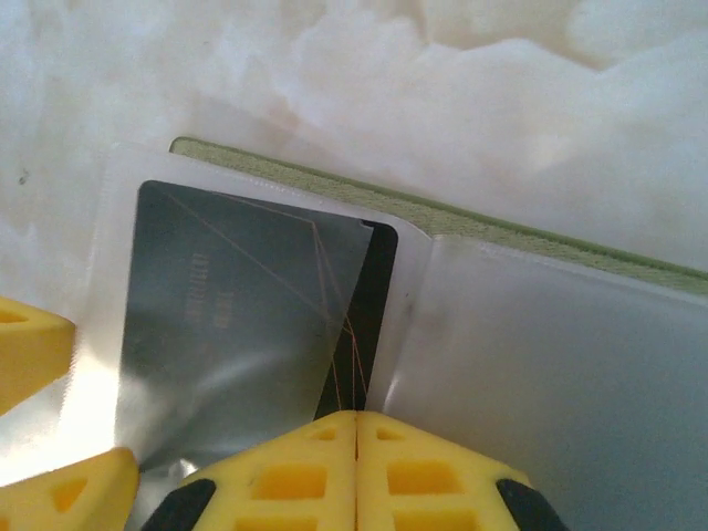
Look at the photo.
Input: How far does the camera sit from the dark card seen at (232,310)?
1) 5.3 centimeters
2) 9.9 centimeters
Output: 2) 9.9 centimeters
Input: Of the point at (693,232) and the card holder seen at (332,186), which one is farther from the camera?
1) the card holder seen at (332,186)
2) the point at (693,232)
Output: 1) the card holder seen at (332,186)
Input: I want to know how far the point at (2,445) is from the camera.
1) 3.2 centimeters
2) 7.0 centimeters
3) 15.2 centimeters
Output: 3) 15.2 centimeters
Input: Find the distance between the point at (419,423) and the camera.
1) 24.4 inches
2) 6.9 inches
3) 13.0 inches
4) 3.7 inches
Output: 4) 3.7 inches
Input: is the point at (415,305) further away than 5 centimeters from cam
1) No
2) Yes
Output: 2) Yes
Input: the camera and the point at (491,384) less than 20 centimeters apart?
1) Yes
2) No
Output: 1) Yes
